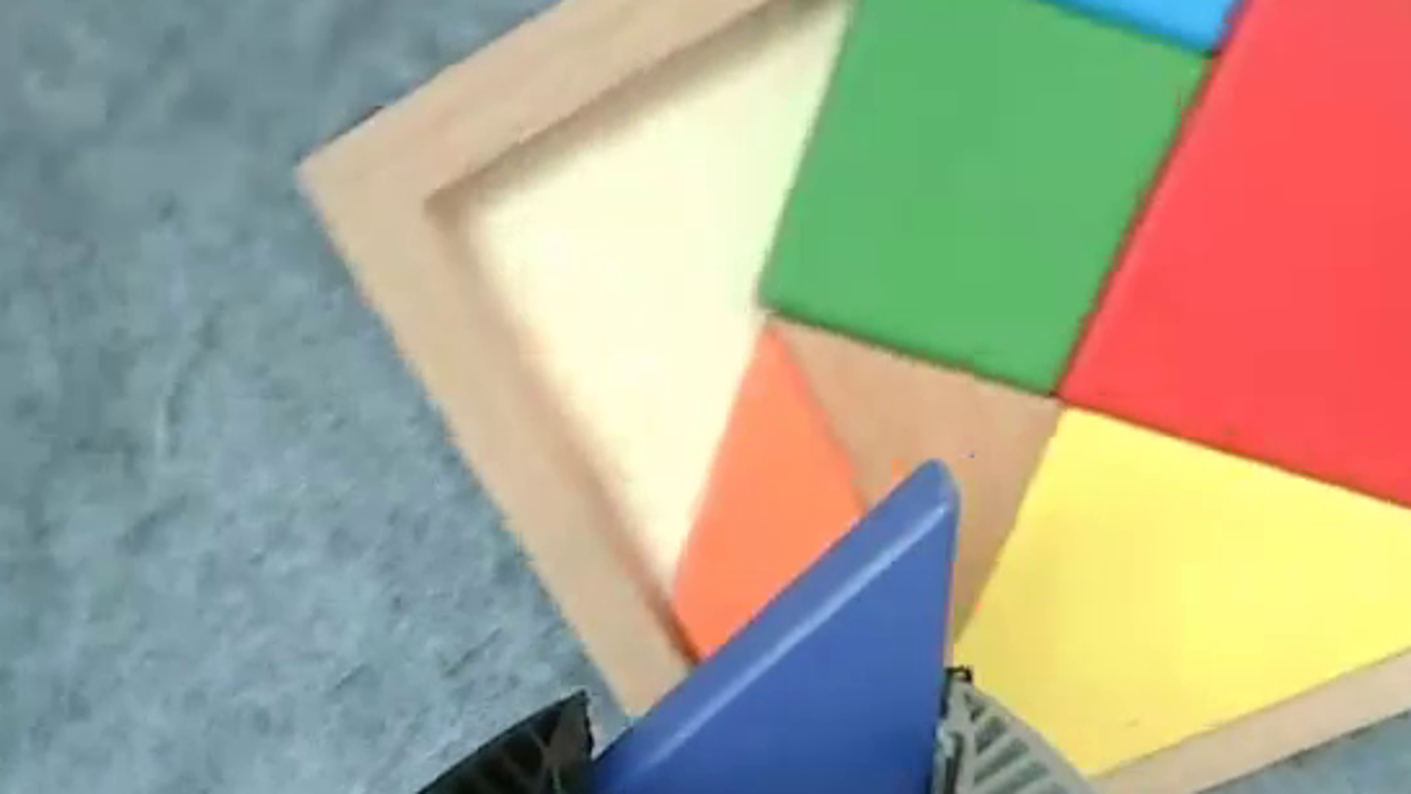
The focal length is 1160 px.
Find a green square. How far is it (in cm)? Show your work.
Pixel: (983, 161)
Opposite edges: (818, 119), (1126, 232)
Apparent size = √((1126 − 818)² + (232 − 119)²) = 328 px
Real size ≈ 3.4 cm
Distance = focal length × real size ÷ apparent size = 1160 × 3.4 ÷ 328 = 12.0 cm
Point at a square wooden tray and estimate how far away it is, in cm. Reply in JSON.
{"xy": [391, 190], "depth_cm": 12.6}
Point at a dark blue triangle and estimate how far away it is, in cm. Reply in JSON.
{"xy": [802, 746], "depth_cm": 12.4}
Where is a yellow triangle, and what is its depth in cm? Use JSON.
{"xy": [1231, 590], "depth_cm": 14.0}
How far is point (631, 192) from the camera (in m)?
0.130
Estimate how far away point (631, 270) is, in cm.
13.3
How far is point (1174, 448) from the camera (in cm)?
13.3
